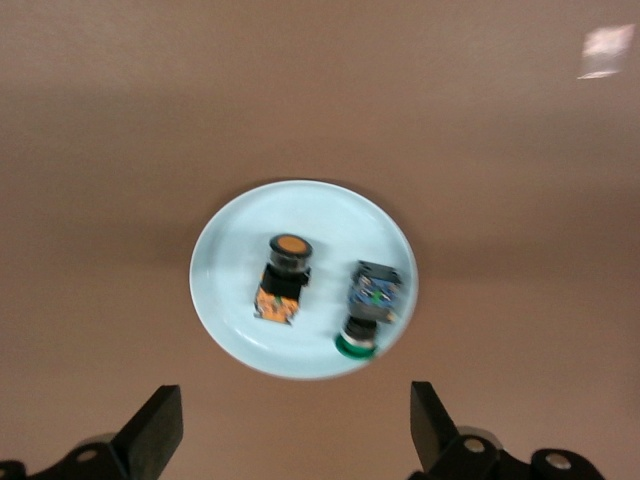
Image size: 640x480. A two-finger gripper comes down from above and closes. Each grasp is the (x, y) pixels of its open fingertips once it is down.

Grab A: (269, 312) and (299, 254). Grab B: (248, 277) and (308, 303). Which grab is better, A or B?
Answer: B

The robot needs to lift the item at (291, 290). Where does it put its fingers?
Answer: [[251, 265], [320, 282]]

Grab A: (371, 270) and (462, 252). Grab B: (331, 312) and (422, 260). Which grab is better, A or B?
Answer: B

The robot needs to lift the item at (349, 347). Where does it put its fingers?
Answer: [[335, 286], [424, 293]]

